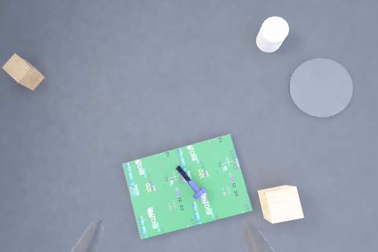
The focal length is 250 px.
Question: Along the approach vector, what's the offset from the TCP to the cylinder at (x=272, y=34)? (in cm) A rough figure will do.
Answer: 36

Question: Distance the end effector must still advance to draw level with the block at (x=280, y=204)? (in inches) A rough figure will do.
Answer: 8

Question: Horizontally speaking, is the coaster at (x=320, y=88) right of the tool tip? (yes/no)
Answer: Yes.

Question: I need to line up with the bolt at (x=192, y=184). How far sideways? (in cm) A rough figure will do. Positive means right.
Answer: 3

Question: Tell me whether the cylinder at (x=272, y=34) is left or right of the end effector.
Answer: right

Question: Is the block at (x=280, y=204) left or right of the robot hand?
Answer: right

